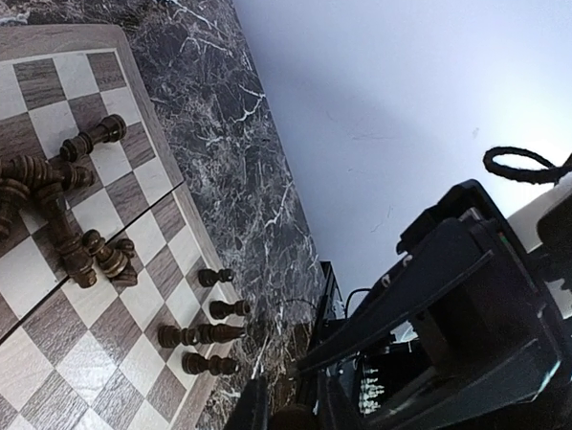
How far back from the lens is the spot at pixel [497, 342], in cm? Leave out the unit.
10.8
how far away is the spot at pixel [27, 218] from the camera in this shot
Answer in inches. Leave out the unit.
5.0
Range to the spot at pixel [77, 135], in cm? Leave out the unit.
15.6
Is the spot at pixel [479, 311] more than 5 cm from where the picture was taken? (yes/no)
yes
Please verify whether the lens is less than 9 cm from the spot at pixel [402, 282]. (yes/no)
no
